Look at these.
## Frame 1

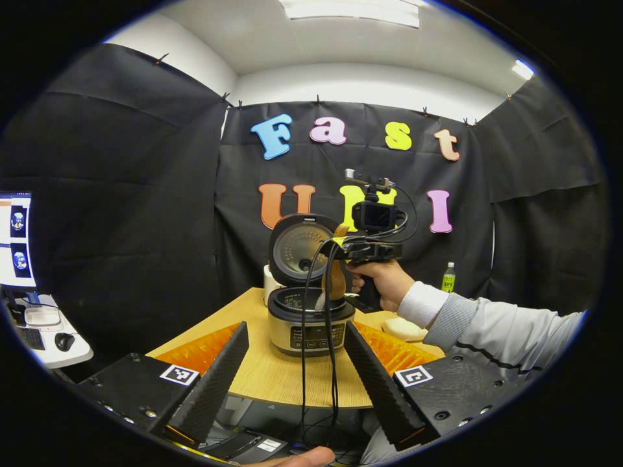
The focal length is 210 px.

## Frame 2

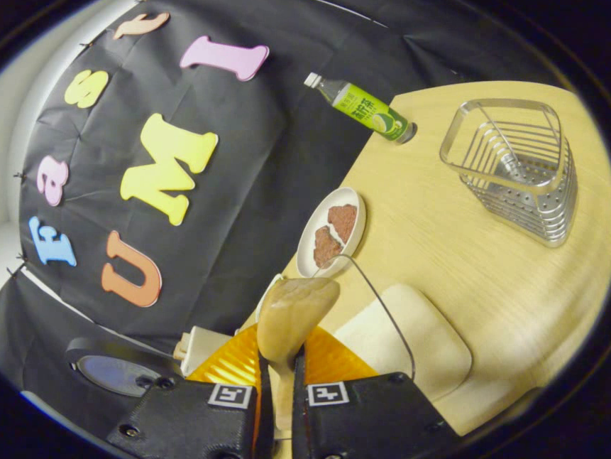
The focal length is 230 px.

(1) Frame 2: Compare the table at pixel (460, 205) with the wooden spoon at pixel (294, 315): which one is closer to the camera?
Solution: The wooden spoon.
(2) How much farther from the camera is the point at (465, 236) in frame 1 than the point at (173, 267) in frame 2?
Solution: 34.1 centimetres.
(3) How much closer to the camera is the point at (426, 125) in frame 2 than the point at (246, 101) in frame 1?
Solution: 80.8 centimetres.
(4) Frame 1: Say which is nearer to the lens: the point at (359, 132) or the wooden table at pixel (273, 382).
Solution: The wooden table at pixel (273, 382).
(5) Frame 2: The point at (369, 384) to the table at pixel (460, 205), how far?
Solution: 26.4 centimetres.
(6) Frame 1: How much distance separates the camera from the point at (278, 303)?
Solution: 46.0 centimetres.
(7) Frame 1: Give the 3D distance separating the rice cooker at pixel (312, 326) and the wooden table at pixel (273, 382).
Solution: 17.0 centimetres.
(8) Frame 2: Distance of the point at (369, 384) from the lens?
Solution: 6.6 centimetres.
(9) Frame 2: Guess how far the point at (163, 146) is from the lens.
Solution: 59.4 centimetres.
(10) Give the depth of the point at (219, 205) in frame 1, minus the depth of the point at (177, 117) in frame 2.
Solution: 51.7 centimetres.
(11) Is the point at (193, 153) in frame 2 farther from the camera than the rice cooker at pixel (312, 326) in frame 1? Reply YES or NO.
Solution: YES.
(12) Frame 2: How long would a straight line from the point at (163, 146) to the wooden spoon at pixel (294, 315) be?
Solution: 75.9 centimetres.
